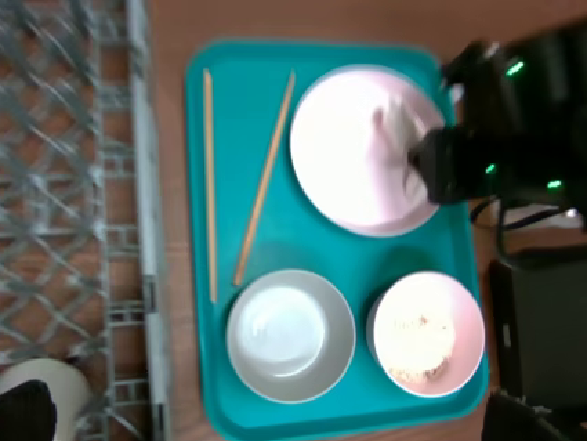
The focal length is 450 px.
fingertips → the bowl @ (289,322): 14.1 inches
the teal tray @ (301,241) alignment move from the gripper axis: right 1.3 inches, then down 5.1 inches
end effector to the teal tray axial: 14.0 inches
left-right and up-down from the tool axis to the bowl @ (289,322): right 0.7 inches, then down 7.6 inches
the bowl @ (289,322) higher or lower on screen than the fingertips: higher
